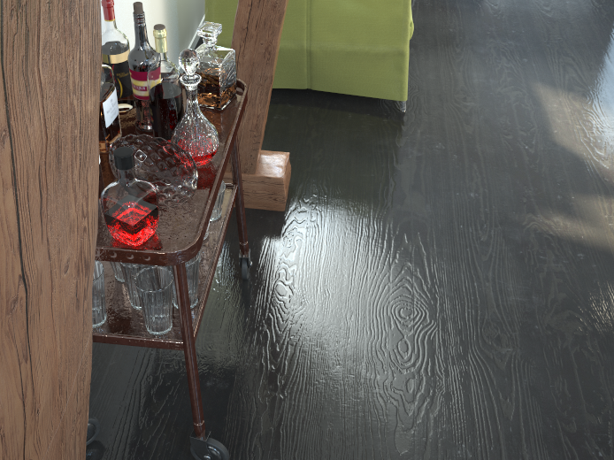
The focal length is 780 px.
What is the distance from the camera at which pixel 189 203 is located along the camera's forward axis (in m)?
1.74

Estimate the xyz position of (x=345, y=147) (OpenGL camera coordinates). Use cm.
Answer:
(16, 34, -325)

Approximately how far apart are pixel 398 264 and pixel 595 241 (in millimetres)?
722

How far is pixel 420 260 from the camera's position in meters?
2.70

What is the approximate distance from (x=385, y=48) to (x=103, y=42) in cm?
165

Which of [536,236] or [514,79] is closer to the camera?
[536,236]

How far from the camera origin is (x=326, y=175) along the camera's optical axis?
3082mm

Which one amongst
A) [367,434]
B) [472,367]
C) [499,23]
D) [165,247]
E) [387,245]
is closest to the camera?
[165,247]

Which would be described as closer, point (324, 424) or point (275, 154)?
point (324, 424)

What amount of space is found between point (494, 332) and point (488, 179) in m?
0.84

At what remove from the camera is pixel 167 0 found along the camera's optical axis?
3364 mm

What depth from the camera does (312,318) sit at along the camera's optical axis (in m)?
2.47

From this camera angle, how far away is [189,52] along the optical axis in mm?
1686

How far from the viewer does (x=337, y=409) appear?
2.20 meters

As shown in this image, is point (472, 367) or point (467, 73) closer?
point (472, 367)

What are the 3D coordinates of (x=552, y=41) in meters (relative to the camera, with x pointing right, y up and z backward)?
(1.28, 0.98, -4.09)

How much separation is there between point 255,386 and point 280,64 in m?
1.66

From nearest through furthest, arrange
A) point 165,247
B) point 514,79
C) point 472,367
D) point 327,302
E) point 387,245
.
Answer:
1. point 165,247
2. point 472,367
3. point 327,302
4. point 387,245
5. point 514,79

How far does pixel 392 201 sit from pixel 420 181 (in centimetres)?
18

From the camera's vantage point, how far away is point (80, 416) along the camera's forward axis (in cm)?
52

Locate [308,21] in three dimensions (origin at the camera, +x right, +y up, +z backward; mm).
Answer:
(6, 876, -3268)

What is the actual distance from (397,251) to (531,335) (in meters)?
0.54

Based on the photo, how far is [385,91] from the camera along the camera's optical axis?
345 centimetres
